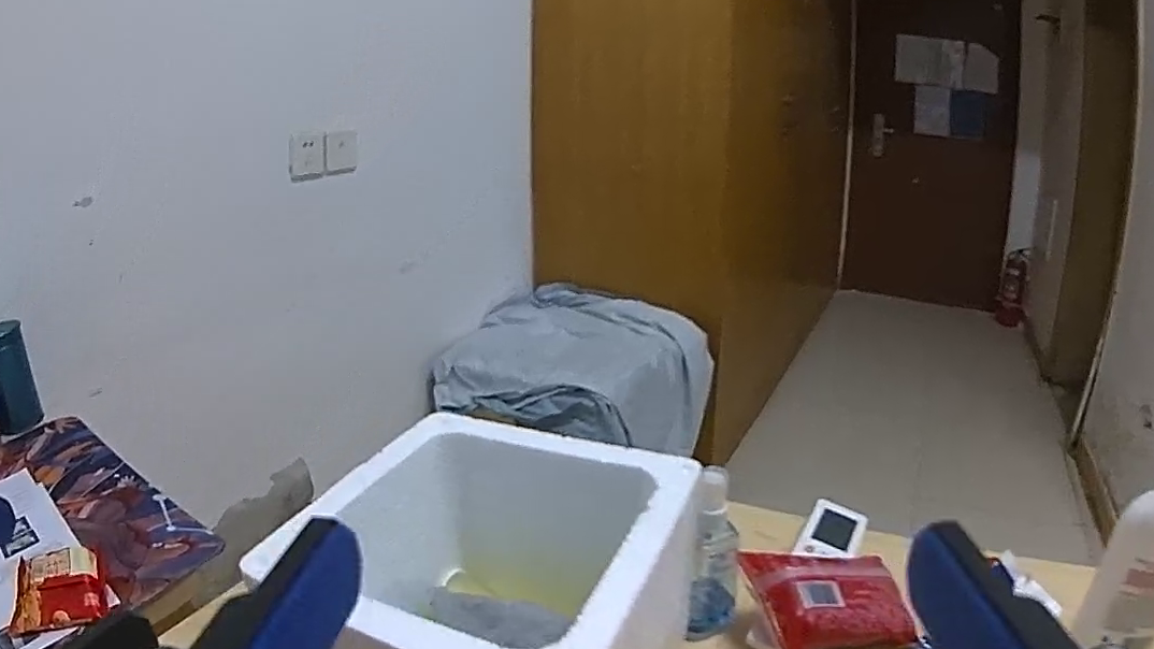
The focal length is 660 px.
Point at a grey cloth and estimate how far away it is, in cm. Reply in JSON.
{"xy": [562, 357], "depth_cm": 155.7}
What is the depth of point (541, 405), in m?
1.442
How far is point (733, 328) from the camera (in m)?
1.898
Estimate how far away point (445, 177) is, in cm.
153.7
